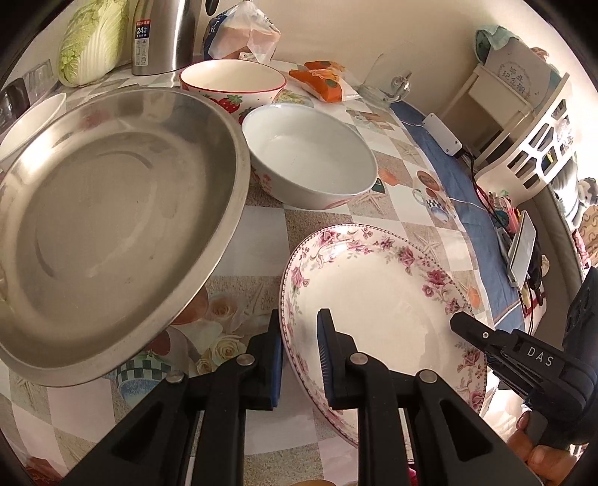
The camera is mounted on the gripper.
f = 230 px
sensor-to-pixel 438,268 distance: 185 mm
camera depth of pixel 256,76: 211 mm
distance pixel 256,76 to pixel 262,157: 140 mm
pixel 173,86 distance to camera: 233 mm
viewer distance to pixel 401,206: 251 mm
real distance pixel 401,206 to pixel 438,268: 97 mm
more distant of pixel 337,297 / pixel 458,147: pixel 458,147
depth of pixel 262,157: 180 mm
